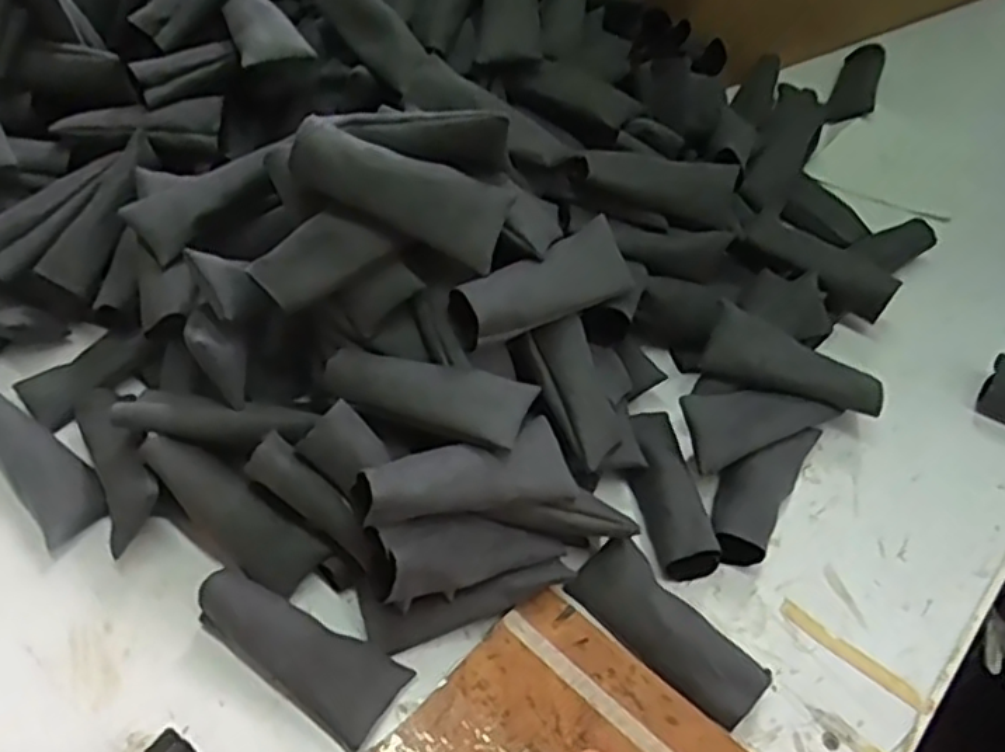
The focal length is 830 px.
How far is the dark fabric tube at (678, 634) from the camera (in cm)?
40.7
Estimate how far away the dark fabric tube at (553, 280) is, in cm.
43.1
